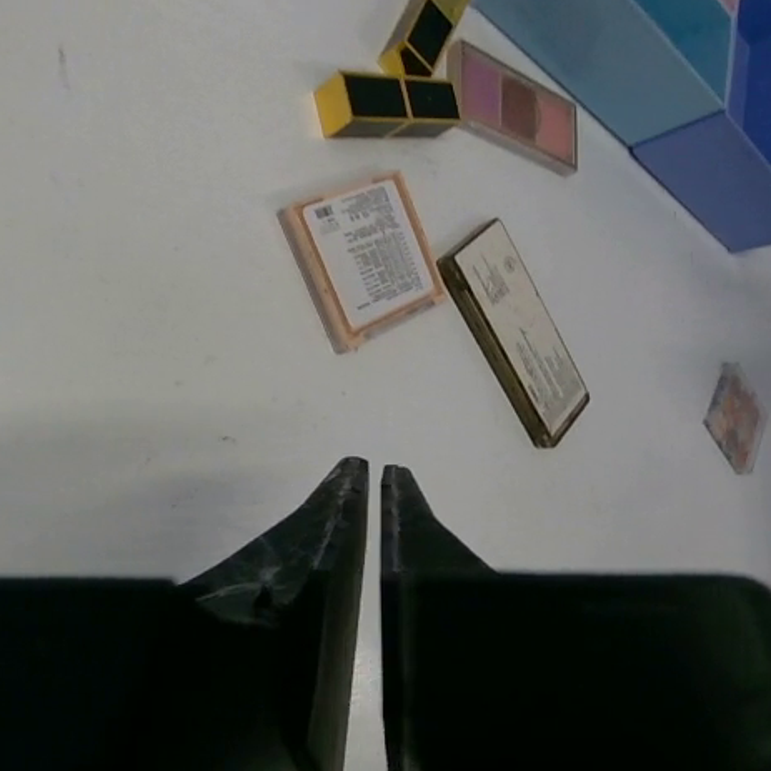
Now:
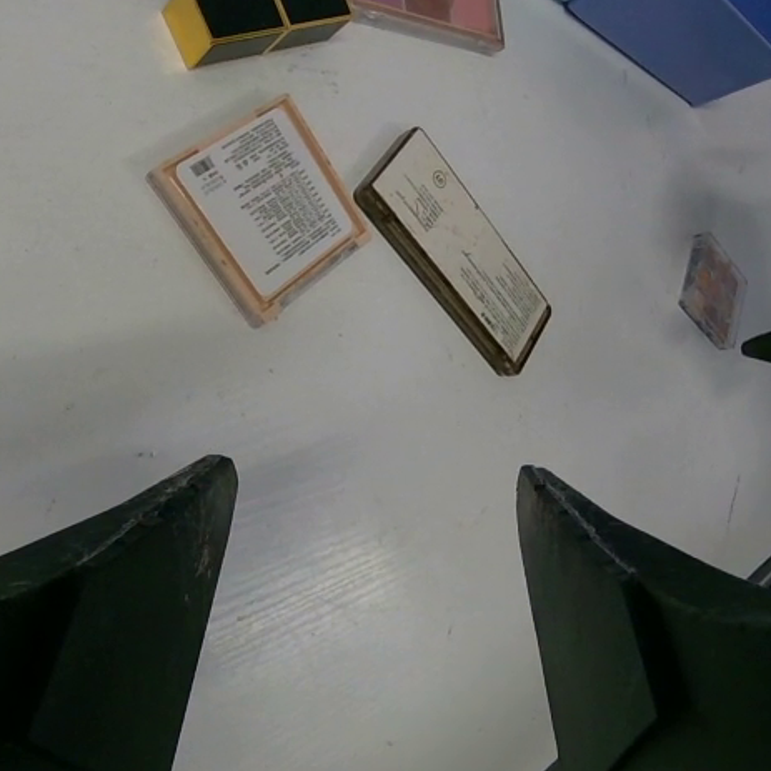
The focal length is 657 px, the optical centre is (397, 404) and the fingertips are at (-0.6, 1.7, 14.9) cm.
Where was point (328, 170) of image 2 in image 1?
[421, 237]
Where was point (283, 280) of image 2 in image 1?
[370, 317]
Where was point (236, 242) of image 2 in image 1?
[339, 277]
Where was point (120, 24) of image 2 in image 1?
[281, 94]
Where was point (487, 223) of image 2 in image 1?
[543, 311]
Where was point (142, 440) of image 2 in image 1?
[229, 426]
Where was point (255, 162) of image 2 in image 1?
[365, 218]
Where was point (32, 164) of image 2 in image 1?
[193, 183]
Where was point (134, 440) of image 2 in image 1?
[223, 425]
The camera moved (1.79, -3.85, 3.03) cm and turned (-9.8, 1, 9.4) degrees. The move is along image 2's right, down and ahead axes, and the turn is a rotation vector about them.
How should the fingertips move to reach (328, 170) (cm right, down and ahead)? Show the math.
Same point in image 1: (421, 237)
Lens distortion: small
Corrected for the turn = (421, 237) rotated by (9.8, -1, -9.4) degrees = (372, 110)
Shift in y = 110 - 170 = -60 px
Pixels from centre = 110 - 404 = -294 px
Depth = (focal length * move down - pixels from centre * move ahead) / shift = (657 * (-3.85) - (-294) * 3.03) / (-60) = (-2529.45 - (-890.82)) / (-60) = -1638.63 / (-60) = 27.3 cm
Right of the camera = (x - centre x) * depth / focal length = (328 - 397) * 27.3 / 657 = -2.9 cm
Down from the camera = (y - centre y) * depth / focal length = (170 - 404) * 27.3 / 657 = -9.7 cm
Offset = (right, down, depth) - fingertips = (-2.9, -9.7, 27.3) - (-0.6, 1.7, 14.9) = (-2.3, -11.4, 12.4) cm
Would the fingertips close on that exact spot? no
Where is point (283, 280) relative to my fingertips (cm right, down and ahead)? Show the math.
Same point in image 1: (370, 317)
Lens distortion: small
Corrected for the turn = (370, 317) rotated by (9.8, -1, -9.4) degrees = (333, 206)
Shift in y = 206 - 280 = -74 px
Pixels from centre = 206 - 404 = -198 px
Depth = (focal length * move down - pixels from centre * move ahead) / shift = (657 * (-3.85) - (-198) * 3.03) / (-74) = (-2529.45 - (-599.94)) / (-74) = -1929.51 / (-74) = 26.1 cm
Right of the camera = (x - centre x) * depth / focal length = (283 - 397) * 26.1 / 657 = -4.5 cm
Down from the camera = (y - centre y) * depth / focal length = (280 - 404) * 26.1 / 657 = -4.9 cm
Offset = (right, down, depth) - fingertips = (-4.5, -4.9, 26.1) - (-0.6, 1.7, 14.9) = (-3.9, -6.6, 11.2) cm
Would the fingertips close on that exact spot? no
